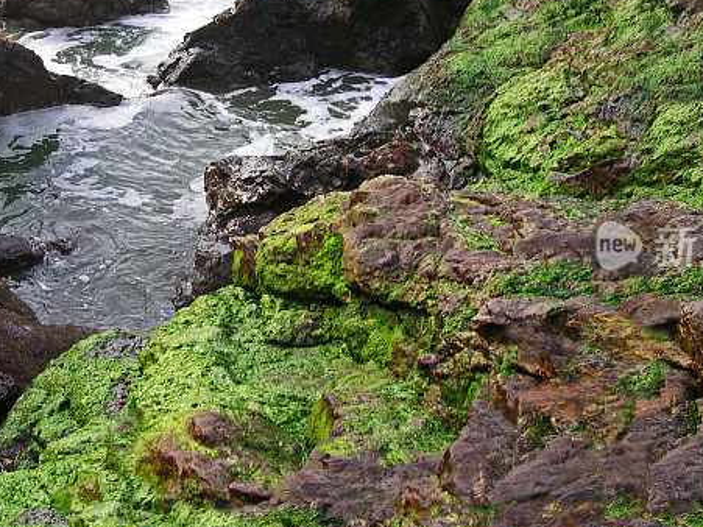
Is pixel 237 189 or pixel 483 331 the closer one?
pixel 483 331

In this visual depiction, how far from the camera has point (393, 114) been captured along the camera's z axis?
475 inches

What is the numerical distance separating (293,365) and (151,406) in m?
1.10

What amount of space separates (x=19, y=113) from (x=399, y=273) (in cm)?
995

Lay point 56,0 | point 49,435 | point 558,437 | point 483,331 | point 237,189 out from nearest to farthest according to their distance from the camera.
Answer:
point 558,437
point 483,331
point 49,435
point 237,189
point 56,0

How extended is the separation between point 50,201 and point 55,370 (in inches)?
198

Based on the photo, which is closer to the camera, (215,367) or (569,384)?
(569,384)

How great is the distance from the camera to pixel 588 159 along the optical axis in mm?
8710

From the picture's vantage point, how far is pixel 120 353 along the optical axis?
24.0 feet

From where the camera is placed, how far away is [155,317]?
9463mm

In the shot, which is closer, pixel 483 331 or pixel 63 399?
pixel 483 331

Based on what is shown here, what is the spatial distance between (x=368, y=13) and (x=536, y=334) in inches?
429

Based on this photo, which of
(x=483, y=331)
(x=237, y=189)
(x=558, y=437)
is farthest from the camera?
(x=237, y=189)

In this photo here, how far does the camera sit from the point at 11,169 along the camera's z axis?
12426 millimetres

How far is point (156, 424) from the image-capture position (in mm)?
5866

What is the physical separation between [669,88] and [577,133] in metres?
1.04

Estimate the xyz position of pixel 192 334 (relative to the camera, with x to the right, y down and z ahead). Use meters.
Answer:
(-1.30, 0.58, 6.74)

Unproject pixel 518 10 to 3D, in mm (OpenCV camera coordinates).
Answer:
(2356, -3592, 11817)

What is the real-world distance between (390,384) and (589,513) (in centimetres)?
206

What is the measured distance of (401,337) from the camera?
6.04 meters

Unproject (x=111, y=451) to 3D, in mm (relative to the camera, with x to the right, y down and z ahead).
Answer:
(-1710, 1335, 5881)

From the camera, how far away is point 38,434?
661 cm

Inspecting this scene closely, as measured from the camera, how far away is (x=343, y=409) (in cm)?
549
